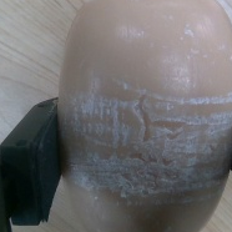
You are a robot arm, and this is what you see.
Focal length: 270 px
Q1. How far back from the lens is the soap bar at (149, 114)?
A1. About 6.6 centimetres

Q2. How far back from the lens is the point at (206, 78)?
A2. About 6.6 centimetres

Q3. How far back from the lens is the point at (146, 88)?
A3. About 6.4 centimetres

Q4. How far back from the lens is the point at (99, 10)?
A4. About 6.6 centimetres

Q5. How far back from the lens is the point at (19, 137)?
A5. About 6.9 centimetres

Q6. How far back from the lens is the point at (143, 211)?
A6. About 7.5 centimetres

